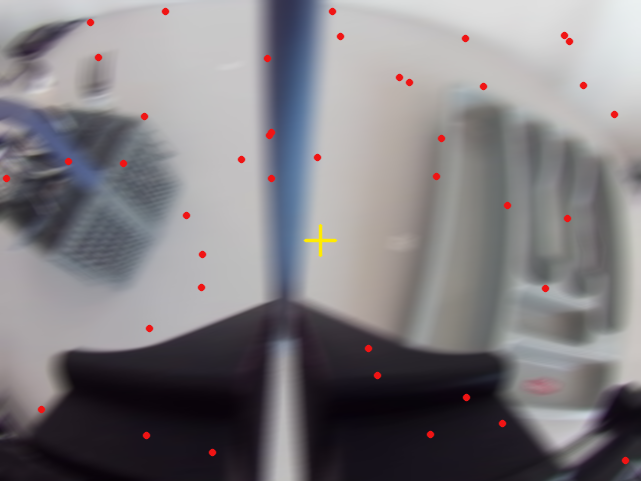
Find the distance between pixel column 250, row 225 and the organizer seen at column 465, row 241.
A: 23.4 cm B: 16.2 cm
A
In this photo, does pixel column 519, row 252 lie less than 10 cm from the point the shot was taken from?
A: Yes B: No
B
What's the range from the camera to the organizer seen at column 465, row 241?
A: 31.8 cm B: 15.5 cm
A
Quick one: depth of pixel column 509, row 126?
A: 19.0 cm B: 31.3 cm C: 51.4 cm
B
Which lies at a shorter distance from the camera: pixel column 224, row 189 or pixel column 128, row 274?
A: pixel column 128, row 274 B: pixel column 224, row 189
A
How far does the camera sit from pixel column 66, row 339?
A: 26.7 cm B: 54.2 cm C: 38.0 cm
A
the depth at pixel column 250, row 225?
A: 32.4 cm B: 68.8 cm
A
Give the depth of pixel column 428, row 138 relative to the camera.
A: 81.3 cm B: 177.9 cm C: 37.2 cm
C
